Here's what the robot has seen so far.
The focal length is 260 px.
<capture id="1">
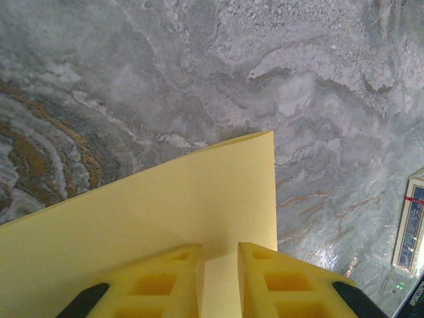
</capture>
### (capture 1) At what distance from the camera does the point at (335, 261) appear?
Around 16.7 cm.

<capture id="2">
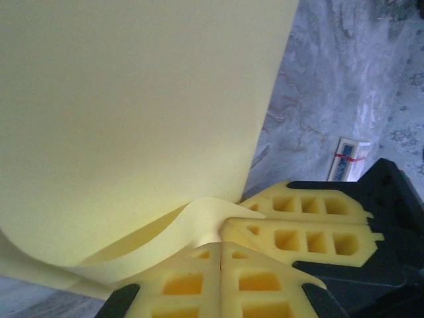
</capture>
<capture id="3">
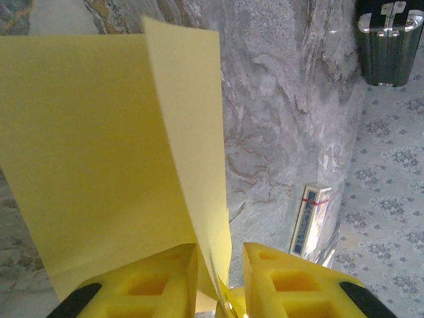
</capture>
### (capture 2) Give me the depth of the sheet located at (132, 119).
7.3 cm.

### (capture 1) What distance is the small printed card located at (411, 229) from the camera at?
Roughly 22.1 cm.

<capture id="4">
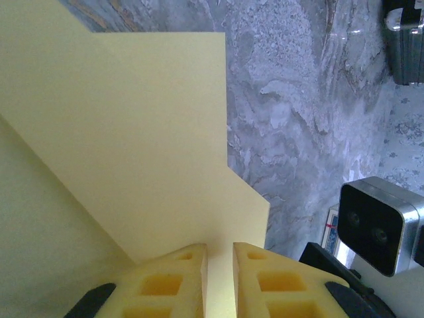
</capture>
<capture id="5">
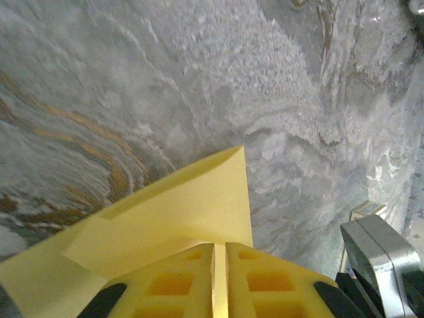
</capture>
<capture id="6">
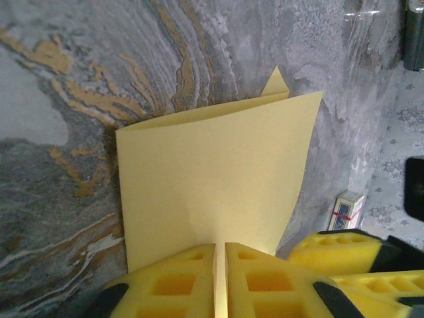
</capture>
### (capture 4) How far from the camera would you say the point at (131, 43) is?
It's 7.2 cm away.

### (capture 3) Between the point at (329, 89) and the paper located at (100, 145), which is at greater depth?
The more distant is the point at (329, 89).

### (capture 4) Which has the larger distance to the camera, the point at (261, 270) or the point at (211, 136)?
the point at (211, 136)

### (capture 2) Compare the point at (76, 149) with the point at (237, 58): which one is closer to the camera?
The point at (76, 149).

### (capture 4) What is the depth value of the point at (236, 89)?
11.3 cm from the camera.

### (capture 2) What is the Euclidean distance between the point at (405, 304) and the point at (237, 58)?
The distance is about 12.3 cm.

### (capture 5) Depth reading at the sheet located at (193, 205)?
Looks like 11.6 cm.

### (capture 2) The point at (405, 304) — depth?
Around 10.7 cm.

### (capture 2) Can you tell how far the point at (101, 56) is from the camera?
Maybe 6.2 cm.

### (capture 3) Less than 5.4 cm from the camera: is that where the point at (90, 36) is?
No

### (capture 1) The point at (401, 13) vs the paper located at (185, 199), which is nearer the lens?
the paper located at (185, 199)

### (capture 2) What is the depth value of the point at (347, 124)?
Roughly 26.5 cm.

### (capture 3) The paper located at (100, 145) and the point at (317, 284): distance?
Roughly 7.7 cm.

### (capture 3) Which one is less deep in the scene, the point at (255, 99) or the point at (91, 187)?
The closer one is the point at (91, 187).

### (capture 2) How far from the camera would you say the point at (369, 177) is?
The point at (369, 177) sits about 14.5 cm away.

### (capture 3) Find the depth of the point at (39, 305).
About 8.7 cm.

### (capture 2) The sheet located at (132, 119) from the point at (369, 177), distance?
Roughly 13.3 cm.

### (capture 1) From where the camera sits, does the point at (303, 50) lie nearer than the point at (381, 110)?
Yes

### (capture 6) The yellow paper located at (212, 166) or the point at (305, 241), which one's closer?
Going with the yellow paper located at (212, 166).

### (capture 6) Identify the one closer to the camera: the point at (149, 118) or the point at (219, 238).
The point at (149, 118) is closest.

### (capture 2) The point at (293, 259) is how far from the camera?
I'd say 10.1 cm.

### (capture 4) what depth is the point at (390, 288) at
About 14.9 cm from the camera.

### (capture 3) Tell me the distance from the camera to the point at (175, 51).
Maybe 10.5 cm.

